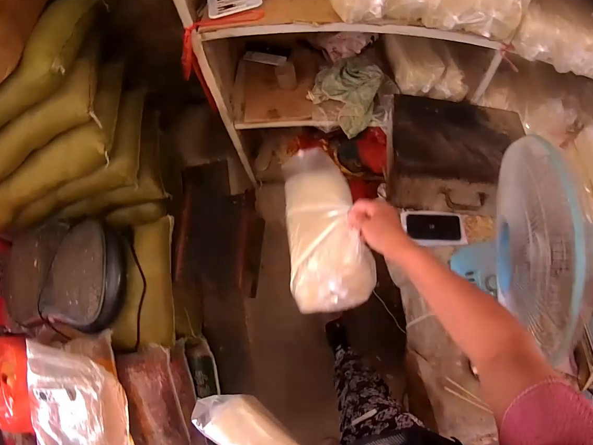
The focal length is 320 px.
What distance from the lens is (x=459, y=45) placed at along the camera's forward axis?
835 millimetres

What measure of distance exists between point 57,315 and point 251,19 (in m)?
0.95

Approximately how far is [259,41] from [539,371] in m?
1.29

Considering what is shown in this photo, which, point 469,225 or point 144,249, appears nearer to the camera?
point 469,225

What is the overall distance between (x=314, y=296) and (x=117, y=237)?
65.6 cm

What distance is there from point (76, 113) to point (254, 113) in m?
0.55

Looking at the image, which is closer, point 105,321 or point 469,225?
point 105,321

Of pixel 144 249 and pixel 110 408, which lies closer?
pixel 110 408

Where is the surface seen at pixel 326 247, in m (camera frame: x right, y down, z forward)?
(0.046, 0.038, 0.497)

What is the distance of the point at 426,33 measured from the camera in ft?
1.98

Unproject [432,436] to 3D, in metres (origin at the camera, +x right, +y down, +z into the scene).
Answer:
(0.209, 0.331, 0.387)

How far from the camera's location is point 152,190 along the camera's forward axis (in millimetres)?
1024

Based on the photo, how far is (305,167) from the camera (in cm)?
65.9

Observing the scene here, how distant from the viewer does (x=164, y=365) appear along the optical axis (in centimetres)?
82.3

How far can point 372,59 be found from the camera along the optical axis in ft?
3.29

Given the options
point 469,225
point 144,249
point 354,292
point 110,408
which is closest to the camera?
point 354,292

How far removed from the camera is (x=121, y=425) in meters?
0.58

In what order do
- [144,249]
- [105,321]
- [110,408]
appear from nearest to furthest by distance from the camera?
1. [110,408]
2. [105,321]
3. [144,249]

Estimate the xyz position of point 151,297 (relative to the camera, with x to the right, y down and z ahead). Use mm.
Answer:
(-457, 232, 924)

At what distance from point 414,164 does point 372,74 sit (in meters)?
0.43

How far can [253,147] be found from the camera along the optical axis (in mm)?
1406

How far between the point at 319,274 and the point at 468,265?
51.2 cm

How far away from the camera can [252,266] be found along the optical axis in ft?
4.11
